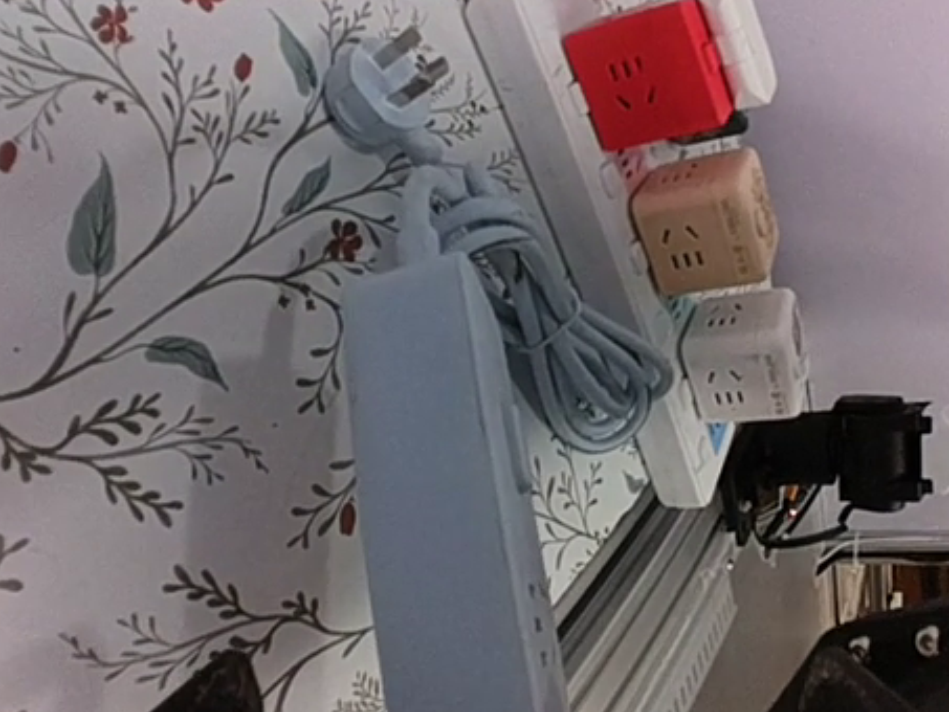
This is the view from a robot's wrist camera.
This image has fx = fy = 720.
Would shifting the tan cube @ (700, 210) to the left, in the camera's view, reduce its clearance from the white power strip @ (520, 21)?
yes
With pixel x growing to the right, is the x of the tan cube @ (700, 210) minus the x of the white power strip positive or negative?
positive
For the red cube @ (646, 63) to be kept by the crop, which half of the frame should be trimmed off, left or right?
left
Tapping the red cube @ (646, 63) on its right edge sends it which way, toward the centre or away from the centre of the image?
toward the centre
